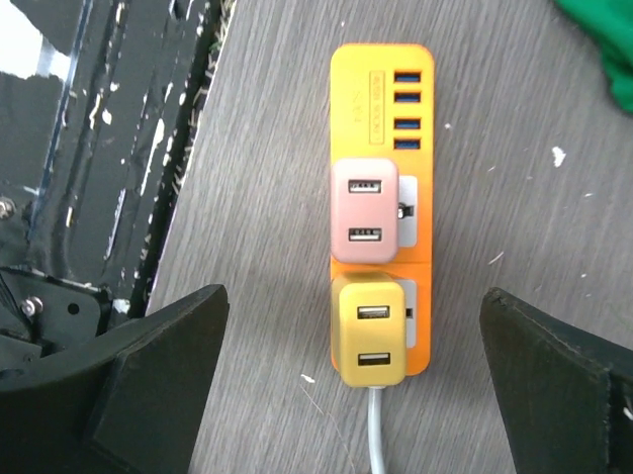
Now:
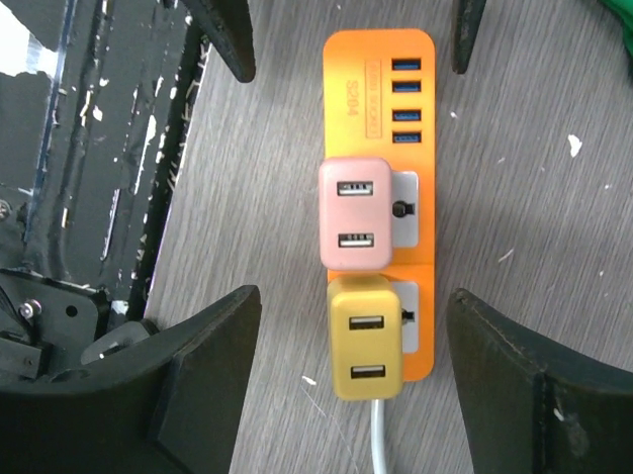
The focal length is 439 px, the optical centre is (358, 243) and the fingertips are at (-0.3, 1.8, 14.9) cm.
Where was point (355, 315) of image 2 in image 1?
[363, 305]
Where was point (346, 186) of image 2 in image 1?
[356, 184]
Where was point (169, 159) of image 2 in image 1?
[174, 162]
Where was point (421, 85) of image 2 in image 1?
[420, 96]
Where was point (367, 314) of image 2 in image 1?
[374, 304]
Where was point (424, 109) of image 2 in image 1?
[423, 119]
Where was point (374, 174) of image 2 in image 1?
[382, 173]
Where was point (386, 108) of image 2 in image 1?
[389, 117]
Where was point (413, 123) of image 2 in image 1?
[412, 131]
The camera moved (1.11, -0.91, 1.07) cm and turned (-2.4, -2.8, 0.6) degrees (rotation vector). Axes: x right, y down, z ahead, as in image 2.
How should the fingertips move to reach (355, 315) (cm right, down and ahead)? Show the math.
Match in image 1: (363, 305)
Lens distortion: small
Corrected for the turn = (363, 305) rotated by (2.4, 2.8, -0.6) degrees = (385, 286)
Disparity in x = 385 - 355 = 30 px
Pixels from centre = 385 - 358 = 27 px
Depth = (focal length * move right - pixels from centre * move ahead) / disparity = (439 * 1.11 - 27 * 1.07) / 30 = (487.29 - 28.89) / 30 = 458.4 / 30 = 15.3 cm
Right of the camera = (x - centre x) * depth / focal length = (355 - 358) * 15.3 / 439 = -0.1 cm
Down from the camera = (y - centre y) * depth / focal length = (315 - 243) * 15.3 / 439 = 2.5 cm
Offset = (right, down, depth) - fingertips = (-0.1, 2.5, 15.3) - (-0.3, 1.8, 14.9) = (0.2, 0.7, 0.4) cm
Is that point where the fingertips would close? yes
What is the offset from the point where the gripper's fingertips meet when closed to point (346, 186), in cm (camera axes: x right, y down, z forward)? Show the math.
Match in image 1: (356, 184)
Lens distortion: small
Corrected for the turn = (356, 184) rotated by (2.4, 2.8, -0.6) degrees = (377, 165)
Disparity in x = 377 - 346 = 31 px
Pixels from centre = 377 - 358 = 19 px
Depth = (focal length * move right - pixels from centre * move ahead) / disparity = (439 * 1.11 - 19 * 1.07) / 31 = (487.29 - 20.33) / 31 = 466.96 / 31 = 15.1 cm
Right of the camera = (x - centre x) * depth / focal length = (346 - 358) * 15.1 / 439 = -0.4 cm
Down from the camera = (y - centre y) * depth / focal length = (186 - 243) * 15.1 / 439 = -2.0 cm
Offset = (right, down, depth) - fingertips = (-0.4, -2.0, 15.1) - (-0.3, 1.8, 14.9) = (-0.1, -3.8, 0.2) cm
Is that point where the fingertips would close? no
